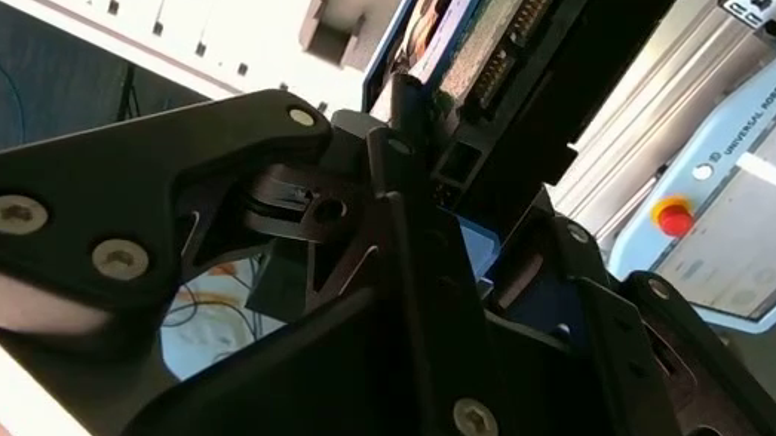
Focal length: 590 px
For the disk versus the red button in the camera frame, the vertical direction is up.
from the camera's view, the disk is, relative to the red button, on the left.
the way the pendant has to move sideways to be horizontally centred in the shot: left.
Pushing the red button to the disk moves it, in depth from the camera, closer
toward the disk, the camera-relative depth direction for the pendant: closer
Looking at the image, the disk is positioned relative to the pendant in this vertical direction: up.
